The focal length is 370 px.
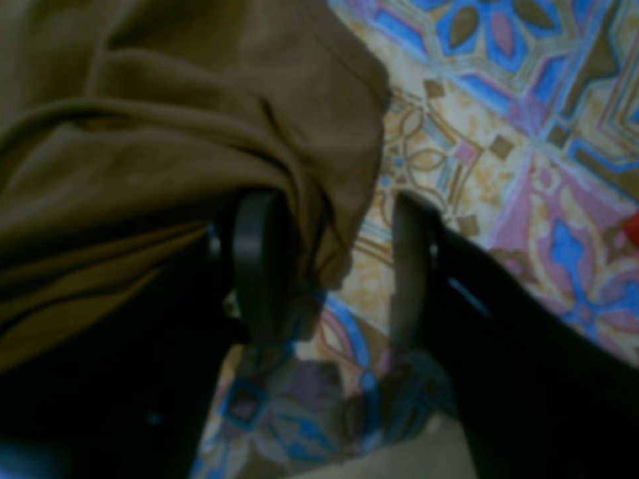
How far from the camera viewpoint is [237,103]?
113 mm

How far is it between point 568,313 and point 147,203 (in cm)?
14.2

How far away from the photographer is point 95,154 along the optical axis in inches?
4.26

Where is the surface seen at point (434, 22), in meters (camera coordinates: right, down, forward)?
(0.043, -0.080, 0.132)

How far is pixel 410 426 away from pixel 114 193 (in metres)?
0.12

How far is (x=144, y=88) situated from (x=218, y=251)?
0.219 ft

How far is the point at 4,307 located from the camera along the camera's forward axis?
106 mm

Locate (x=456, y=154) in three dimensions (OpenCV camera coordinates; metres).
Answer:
(0.049, -0.030, 0.127)

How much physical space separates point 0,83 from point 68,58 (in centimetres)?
2.1

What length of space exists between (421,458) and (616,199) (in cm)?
11.6

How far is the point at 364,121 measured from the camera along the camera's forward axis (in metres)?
0.11

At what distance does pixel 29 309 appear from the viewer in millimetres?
106

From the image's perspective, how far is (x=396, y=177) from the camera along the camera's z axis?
0.12 meters

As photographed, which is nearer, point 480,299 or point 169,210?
point 480,299

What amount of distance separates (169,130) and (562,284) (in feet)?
0.46

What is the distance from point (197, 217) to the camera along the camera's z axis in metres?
0.11

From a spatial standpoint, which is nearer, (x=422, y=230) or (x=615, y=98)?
(x=422, y=230)

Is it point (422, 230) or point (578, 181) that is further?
point (578, 181)

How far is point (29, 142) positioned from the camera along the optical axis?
4.31 inches

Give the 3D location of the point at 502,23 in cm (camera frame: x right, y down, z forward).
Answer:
(6.9, -8.2, 13.5)

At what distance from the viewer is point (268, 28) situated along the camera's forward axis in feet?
0.38
